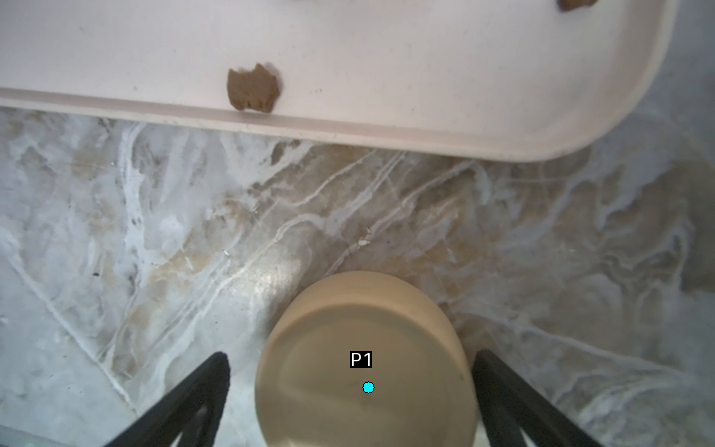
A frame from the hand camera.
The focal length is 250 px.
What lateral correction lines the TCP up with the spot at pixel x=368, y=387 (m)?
0.005 m to the right
